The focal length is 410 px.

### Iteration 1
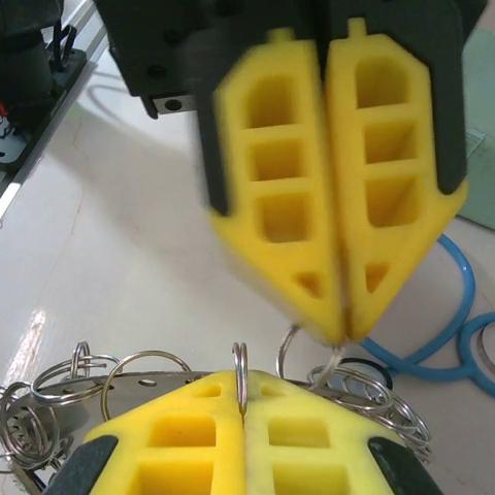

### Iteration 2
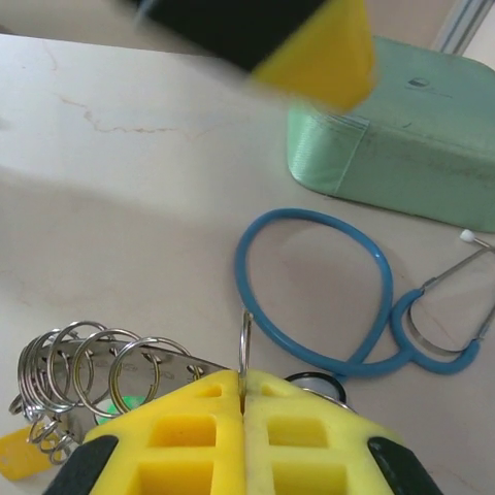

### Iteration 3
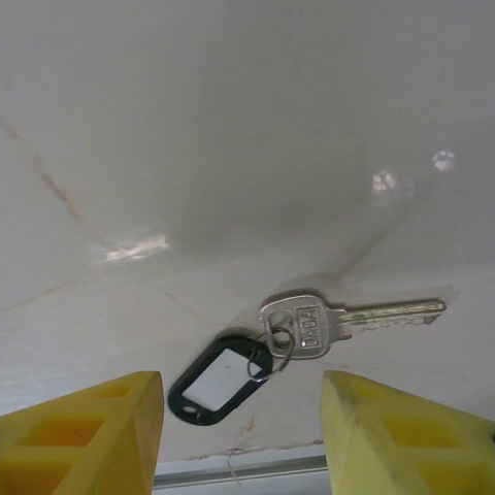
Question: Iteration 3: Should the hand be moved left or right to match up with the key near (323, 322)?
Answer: right

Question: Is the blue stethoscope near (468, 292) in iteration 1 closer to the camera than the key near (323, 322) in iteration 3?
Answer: No

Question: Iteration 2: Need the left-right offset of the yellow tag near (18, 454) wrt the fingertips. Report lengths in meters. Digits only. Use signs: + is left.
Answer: +0.109

